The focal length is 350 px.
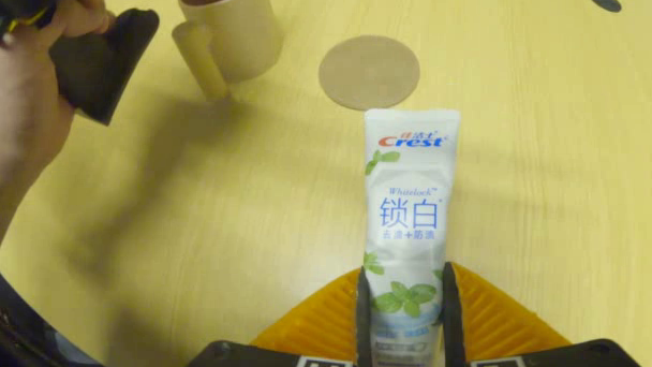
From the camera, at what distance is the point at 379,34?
0.993 ft

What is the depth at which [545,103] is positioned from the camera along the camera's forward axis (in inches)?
9.69

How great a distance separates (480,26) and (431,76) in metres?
0.102

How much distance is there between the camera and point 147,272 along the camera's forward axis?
25.1 cm

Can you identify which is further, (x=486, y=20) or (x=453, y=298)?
(x=486, y=20)

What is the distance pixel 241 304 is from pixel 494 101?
27.4cm

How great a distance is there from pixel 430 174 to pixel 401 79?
0.170 metres

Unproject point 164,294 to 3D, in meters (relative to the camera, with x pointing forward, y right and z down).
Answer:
(0.242, -0.135, 0.106)

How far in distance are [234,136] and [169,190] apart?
7.8 centimetres

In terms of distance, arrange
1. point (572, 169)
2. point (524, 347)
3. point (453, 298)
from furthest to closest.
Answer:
point (572, 169) > point (453, 298) > point (524, 347)

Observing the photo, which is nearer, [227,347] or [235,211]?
[227,347]

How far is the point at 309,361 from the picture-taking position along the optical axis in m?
0.082

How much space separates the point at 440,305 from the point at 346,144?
0.553 ft

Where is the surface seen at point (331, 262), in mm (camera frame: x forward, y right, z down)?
(231, 2, 62)

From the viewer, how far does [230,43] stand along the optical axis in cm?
26.0

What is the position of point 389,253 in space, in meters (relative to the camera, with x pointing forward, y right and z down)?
(0.134, 0.024, 0.032)

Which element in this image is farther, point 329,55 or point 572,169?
point 329,55

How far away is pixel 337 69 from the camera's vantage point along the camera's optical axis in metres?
0.293

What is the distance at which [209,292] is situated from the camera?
0.238m

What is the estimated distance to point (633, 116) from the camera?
22.3 centimetres

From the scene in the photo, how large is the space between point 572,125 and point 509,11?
17.7 cm

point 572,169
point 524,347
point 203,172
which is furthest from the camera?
point 203,172

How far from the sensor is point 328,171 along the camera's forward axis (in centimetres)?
25.8
